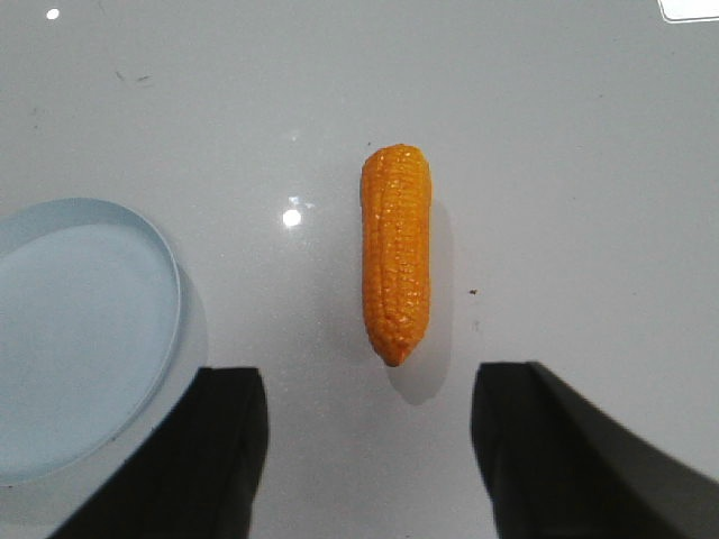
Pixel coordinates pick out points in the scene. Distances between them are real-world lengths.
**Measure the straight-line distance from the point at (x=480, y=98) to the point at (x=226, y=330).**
240mm

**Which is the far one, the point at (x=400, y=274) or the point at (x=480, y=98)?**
the point at (x=480, y=98)

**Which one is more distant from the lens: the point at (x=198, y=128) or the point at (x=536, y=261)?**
the point at (x=198, y=128)

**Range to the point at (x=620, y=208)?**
349mm

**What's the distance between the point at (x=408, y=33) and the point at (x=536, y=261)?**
213mm

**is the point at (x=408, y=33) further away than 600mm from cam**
no

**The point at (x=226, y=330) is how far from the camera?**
350mm

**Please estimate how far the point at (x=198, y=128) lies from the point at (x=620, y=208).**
303mm

